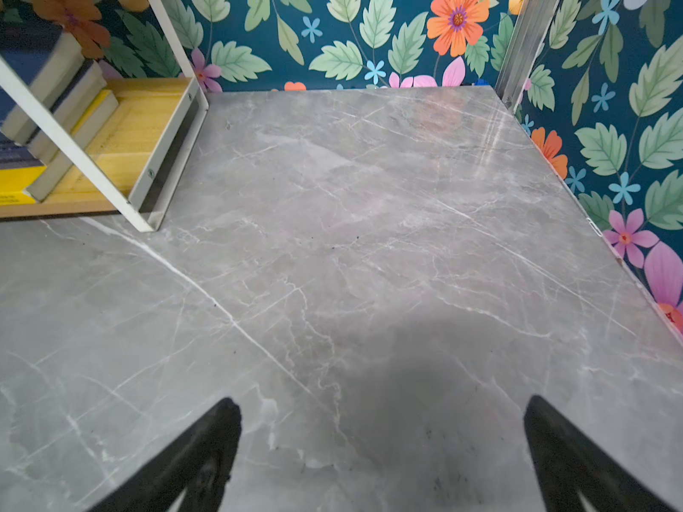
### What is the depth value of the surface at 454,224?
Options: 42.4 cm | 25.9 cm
25.9 cm

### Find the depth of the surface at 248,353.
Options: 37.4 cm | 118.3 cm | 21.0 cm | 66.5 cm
21.0 cm

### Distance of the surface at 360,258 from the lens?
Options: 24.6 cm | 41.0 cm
24.6 cm

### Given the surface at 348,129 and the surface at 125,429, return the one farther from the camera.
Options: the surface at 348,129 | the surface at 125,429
the surface at 348,129

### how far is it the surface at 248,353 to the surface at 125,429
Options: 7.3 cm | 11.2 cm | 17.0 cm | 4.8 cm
7.3 cm

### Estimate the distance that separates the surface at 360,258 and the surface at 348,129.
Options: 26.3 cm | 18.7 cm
18.7 cm

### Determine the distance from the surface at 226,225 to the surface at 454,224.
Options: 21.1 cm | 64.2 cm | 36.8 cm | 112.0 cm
21.1 cm

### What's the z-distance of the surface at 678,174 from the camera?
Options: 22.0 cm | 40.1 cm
22.0 cm

